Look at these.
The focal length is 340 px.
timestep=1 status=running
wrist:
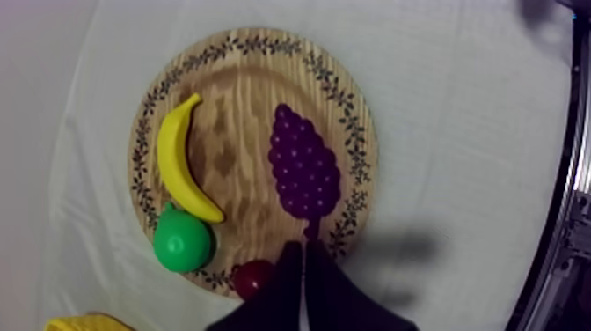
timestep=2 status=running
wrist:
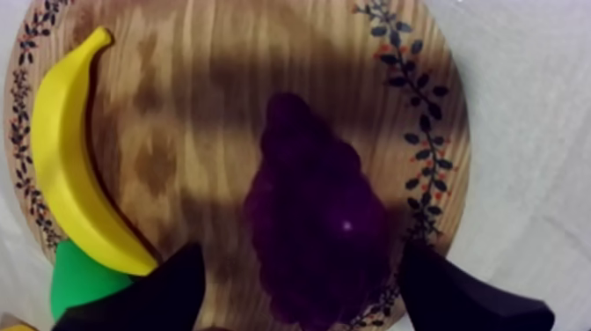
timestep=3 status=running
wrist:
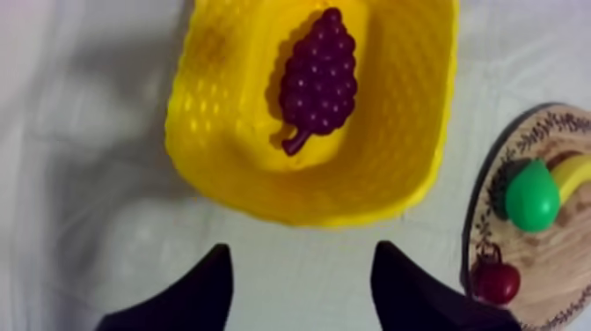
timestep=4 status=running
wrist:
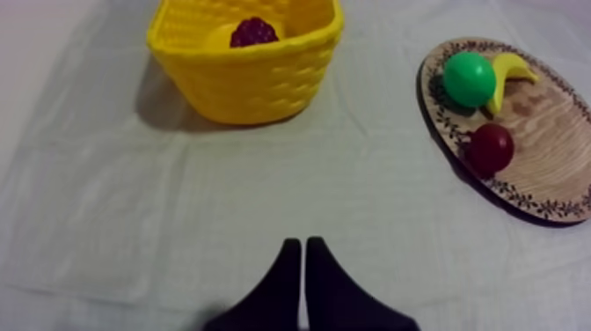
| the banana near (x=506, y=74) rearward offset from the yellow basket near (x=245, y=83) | 3 in |
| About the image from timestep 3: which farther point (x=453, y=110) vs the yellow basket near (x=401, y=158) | point (x=453, y=110) |
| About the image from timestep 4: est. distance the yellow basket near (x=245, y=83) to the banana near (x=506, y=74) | 13 in |
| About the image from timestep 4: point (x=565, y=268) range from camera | 10 in |
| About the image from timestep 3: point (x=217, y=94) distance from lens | 10 in |
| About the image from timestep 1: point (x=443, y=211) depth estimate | 13 in |
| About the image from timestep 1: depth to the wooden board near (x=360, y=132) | 14 in |
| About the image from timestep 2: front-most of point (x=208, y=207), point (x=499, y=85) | point (x=499, y=85) |
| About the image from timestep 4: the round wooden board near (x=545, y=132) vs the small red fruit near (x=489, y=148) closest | the small red fruit |
